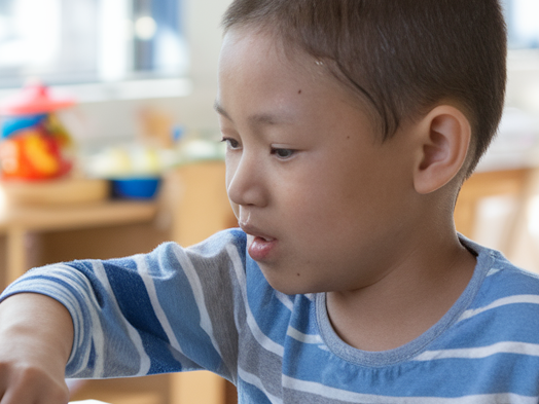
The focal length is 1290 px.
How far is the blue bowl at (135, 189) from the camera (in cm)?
277.7
